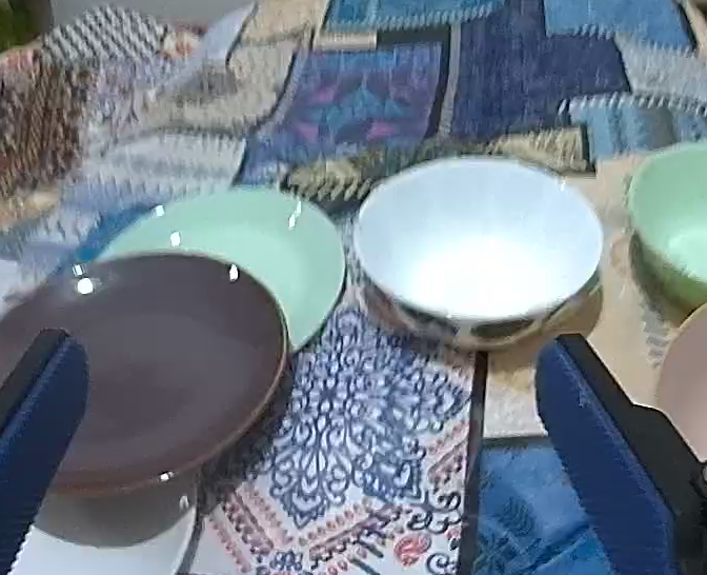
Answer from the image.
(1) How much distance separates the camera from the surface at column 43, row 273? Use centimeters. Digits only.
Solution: 62.9
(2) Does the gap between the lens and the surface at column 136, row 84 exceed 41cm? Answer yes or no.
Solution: yes
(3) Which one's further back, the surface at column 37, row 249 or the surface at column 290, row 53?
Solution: surface at column 290, row 53
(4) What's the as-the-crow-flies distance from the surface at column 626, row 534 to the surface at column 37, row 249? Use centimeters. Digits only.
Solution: 67.8
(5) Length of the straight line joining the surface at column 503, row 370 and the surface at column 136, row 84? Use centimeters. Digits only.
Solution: 83.1
